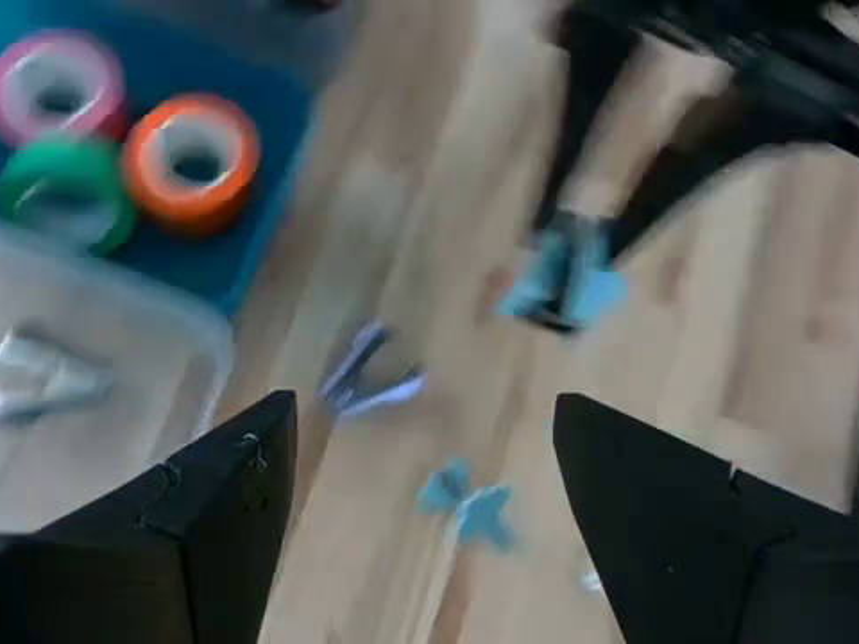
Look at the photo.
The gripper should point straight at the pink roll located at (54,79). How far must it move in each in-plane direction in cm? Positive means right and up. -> [-17.6, 7.4]
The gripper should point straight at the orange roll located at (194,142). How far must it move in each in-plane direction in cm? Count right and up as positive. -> [-10.4, 4.3]
